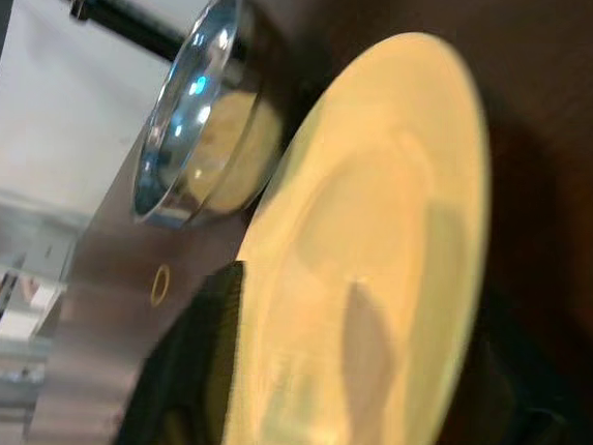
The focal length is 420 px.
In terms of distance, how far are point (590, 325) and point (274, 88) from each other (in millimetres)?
180

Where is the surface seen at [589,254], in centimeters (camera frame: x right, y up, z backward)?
(7.5, -0.8, -10.8)

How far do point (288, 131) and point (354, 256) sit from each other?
0.107 metres

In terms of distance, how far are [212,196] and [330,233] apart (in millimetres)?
86

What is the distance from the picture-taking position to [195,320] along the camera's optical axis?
85 millimetres

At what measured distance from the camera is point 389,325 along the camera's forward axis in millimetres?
138

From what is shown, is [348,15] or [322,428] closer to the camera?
[322,428]

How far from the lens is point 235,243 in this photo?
297 millimetres

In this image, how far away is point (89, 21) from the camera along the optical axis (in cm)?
85.2

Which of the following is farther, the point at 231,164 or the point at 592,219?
the point at 231,164

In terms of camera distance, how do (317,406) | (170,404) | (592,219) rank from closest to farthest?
(170,404), (592,219), (317,406)

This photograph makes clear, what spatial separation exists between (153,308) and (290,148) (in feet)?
0.811

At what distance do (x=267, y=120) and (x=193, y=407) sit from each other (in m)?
0.184

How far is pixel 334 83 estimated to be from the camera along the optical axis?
0.199 m

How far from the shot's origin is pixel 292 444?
6.30 inches

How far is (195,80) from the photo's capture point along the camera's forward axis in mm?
339

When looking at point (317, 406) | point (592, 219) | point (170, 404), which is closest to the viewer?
point (170, 404)

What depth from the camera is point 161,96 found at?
1.117 feet

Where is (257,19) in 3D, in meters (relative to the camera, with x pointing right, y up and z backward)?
(-0.021, 0.107, -0.220)

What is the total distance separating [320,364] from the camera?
16.7cm

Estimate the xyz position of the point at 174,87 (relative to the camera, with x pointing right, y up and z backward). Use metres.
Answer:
(-0.100, 0.111, -0.341)

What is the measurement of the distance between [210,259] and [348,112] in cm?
17.9
